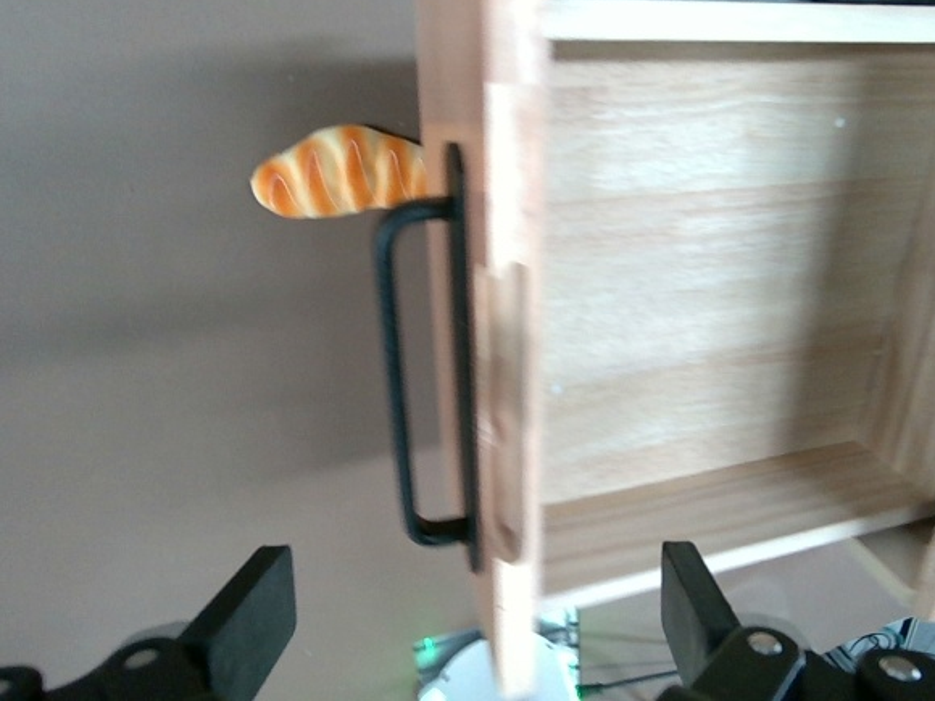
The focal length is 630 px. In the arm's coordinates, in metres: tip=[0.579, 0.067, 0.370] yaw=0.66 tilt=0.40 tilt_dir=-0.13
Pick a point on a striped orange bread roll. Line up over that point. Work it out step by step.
Striped orange bread roll: at (345, 170)
Where the gripper would land: (368, 203)
Gap right in the picture ≈ -0.013 m
Gap up in the picture ≈ 0.027 m
Picture right, in the arm's axes = (cos(yaw), sin(yaw)) = (cos(0.66), sin(0.66)) = (0.790, 0.613)
Picture up, in the arm's axes = (-sin(yaw), cos(yaw)) = (-0.613, 0.790)
Move = gap right · picture right + gap up · picture up = -0.013 · (0.790, 0.613) + 0.027 · (-0.613, 0.790) = (-0.027, 0.013) m
New position = tip + move = (0.579, 0.067) + (-0.027, 0.013) = (0.552, 0.080) m
Distance to move = √((-0.027)² + 0.013²) = 0.030 m
Lined up already (within 0.02 m)? 0.030 ≥ 0.02, so no
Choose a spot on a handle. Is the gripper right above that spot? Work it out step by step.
Handle: at (448, 208)
Where the gripper would land: (368, 203)
Gap right in the picture ≈ 0.017 m
Gap up in the picture ≈ 0.055 m
Picture right, in the arm's axes = (cos(yaw), sin(yaw)) = (cos(0.66), sin(0.66)) = (0.790, 0.613)
Picture up, in the arm's axes = (-sin(yaw), cos(yaw)) = (-0.613, 0.790)
Move = gap right · picture right + gap up · picture up = 0.017 · (0.790, 0.613) + 0.055 · (-0.613, 0.790) = (-0.020, 0.054) m
New position = tip + move = (0.579, 0.067) + (-0.020, 0.054) = (0.559, 0.121) m
Distance to move = √((-0.020)² + 0.054²) = 0.058 m
Lined up (within 0.02 m)? 0.058 ≥ 0.02, so no
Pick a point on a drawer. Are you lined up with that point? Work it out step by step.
Drawer: at (750, 213)
Where the gripper would land: (368, 203)
Gap right in the picture ≈ 0.192 m
Gap up in the picture ≈ 0.024 m
Picture right, in the arm's axes = (cos(yaw), sin(yaw)) = (cos(0.66), sin(0.66)) = (0.790, 0.613)
Picture up, in the arm's axes = (-sin(yaw), cos(yaw)) = (-0.613, 0.790)
Move = gap right · picture right + gap up · picture up = 0.192 · (0.790, 0.613) + 0.024 · (-0.613, 0.790) = (0.137, 0.137) m
New position = tip + move = (0.579, 0.067) + (0.137, 0.137) = (0.716, 0.204) m
Distance to move = √(0.137² + 0.137²) = 0.194 m
Lined up (within 0.02 m)? 0.194 ≥ 0.02, so no
